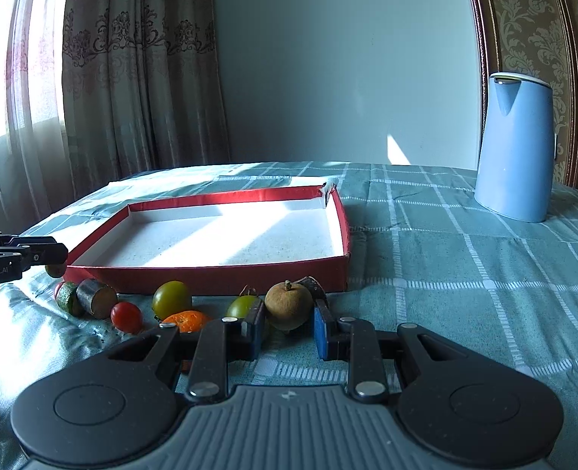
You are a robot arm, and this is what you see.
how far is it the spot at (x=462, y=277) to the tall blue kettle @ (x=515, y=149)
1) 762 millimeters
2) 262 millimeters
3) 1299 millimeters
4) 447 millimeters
2
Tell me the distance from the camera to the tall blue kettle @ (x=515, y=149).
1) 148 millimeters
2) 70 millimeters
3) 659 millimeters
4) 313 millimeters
4
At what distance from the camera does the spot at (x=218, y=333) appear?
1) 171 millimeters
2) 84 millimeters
2
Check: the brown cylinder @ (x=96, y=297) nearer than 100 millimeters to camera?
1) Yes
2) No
2
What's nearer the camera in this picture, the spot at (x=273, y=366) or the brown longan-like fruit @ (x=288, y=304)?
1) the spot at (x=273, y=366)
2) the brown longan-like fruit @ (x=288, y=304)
2
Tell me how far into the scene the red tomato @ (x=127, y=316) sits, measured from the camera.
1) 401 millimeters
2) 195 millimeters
2
